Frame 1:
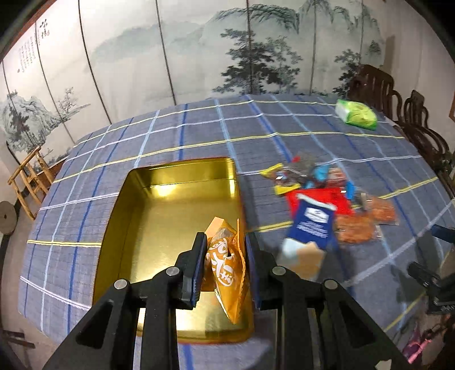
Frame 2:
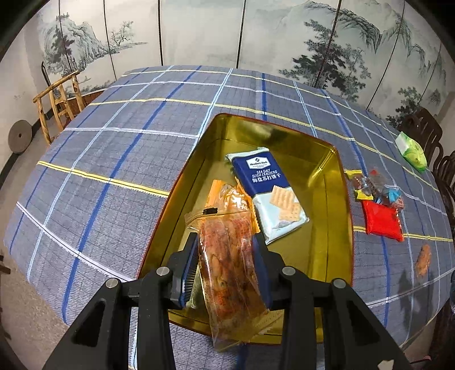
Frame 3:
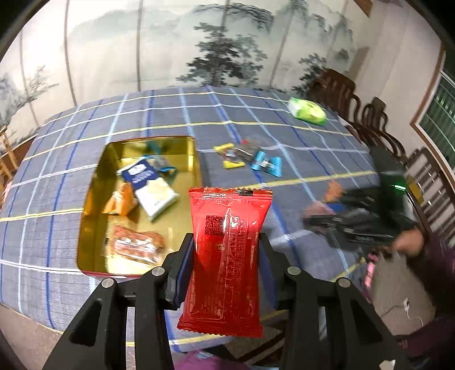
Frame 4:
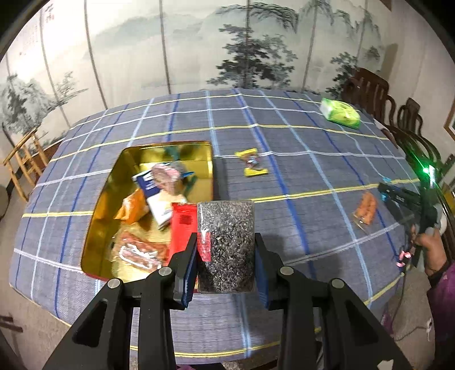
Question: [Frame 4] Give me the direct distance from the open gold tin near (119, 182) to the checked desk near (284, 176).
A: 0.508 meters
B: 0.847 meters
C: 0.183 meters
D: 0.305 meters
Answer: D

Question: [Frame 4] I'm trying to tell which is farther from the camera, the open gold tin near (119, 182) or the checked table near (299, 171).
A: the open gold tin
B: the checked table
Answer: B

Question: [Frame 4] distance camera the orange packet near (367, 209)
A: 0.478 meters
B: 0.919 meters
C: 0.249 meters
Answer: C

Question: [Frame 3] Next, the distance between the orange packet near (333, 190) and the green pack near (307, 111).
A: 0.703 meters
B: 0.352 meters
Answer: B

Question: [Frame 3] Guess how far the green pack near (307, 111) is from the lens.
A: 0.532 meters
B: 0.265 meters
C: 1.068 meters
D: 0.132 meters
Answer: A

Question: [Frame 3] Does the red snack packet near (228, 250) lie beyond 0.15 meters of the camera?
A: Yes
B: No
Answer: B

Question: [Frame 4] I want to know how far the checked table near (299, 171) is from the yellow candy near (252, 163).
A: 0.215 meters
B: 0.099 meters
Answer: B

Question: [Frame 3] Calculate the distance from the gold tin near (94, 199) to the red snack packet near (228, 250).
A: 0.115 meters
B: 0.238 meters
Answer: B

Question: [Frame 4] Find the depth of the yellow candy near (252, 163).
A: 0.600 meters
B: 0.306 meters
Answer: B

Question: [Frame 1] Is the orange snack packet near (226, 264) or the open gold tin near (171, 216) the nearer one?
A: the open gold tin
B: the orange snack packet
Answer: B

